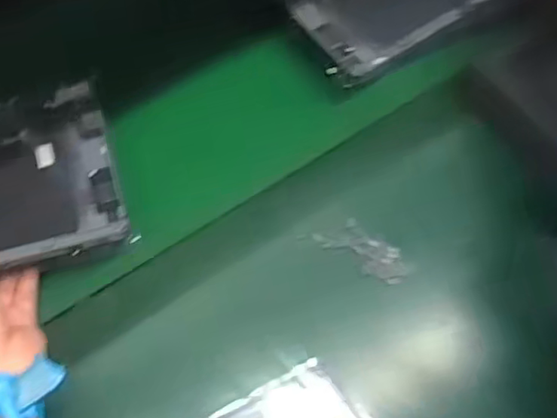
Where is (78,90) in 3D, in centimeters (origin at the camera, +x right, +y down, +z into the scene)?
(-16.4, -9.6, 49.2)

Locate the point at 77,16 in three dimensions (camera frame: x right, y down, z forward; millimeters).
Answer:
(-217, -203, 654)

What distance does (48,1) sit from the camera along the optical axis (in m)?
0.64

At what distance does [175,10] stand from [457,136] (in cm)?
32.4

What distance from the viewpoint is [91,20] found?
2.159 feet

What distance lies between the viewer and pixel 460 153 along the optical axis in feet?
1.73

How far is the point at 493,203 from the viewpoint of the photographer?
508mm

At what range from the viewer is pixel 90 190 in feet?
1.44

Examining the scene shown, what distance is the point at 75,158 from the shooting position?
0.45 m

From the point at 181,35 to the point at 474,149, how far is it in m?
0.33

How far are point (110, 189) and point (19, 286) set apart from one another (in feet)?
0.31

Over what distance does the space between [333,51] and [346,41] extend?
0.02 metres

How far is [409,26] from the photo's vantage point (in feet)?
1.80

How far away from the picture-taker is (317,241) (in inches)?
18.29

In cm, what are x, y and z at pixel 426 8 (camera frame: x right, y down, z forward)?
(12.4, -16.9, 56.6)

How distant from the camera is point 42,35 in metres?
0.65
